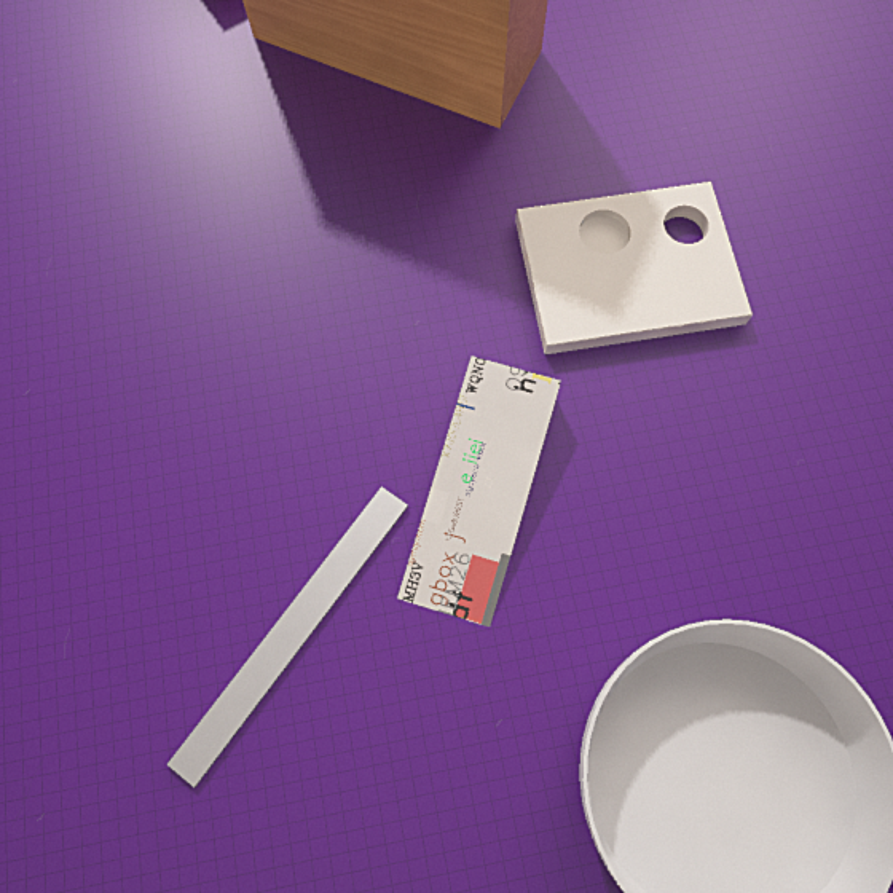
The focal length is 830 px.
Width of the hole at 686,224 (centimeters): 2.6
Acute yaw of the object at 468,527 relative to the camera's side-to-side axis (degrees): 73
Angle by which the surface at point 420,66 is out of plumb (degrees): 0
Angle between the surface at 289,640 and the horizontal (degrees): 0
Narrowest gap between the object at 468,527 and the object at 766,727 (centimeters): 6.2
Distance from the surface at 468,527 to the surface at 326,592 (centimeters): 7.9
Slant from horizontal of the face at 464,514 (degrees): 10
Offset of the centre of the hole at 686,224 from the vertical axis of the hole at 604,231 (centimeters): 4.7
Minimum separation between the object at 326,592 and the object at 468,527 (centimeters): 1.0
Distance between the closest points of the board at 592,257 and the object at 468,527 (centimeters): 2.3
